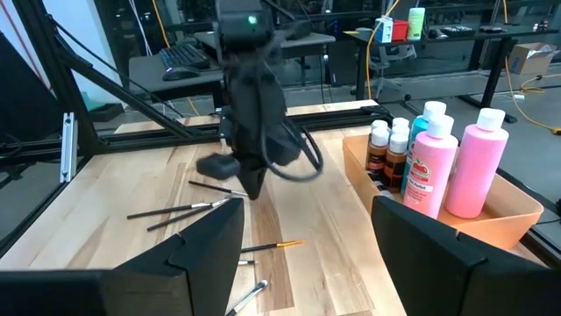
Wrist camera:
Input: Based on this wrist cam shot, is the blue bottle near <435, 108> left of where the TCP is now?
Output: no
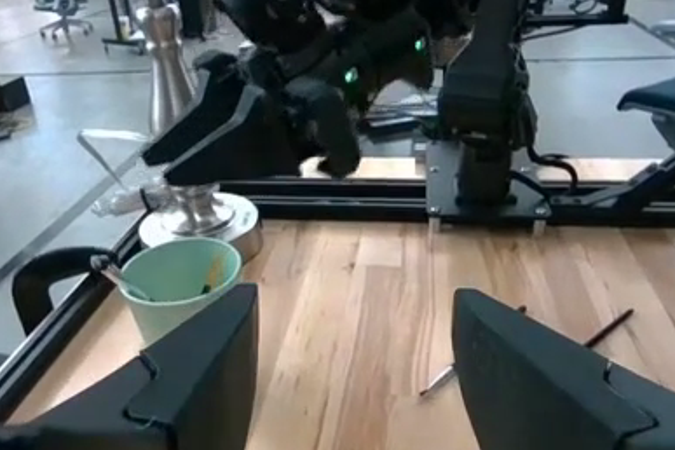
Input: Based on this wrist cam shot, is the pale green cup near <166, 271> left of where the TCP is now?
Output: yes
